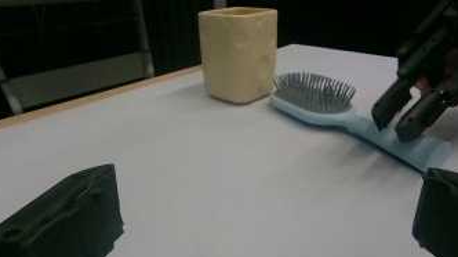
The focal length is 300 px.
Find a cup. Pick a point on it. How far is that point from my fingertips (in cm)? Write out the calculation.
Where the fingertips would meet: at (265, 183), depth ~ 11.2 cm
Cup: at (239, 53), depth ~ 36.8 cm
Ahead = object depth - fingertip depth = 36.8 - 11.2 = 25.6 cm
Right of the fingertips ~ -0.8 cm
Down from the fingertips ~ -14.5 cm
Total distance = sqrt(ahead**2 + right**2 + down**2) = sqrt(25.6**2 + (-0.8)**2 + (-14.5)**2) = 29.4 cm
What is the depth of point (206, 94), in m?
0.443
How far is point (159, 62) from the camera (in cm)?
178.0
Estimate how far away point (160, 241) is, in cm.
20.3
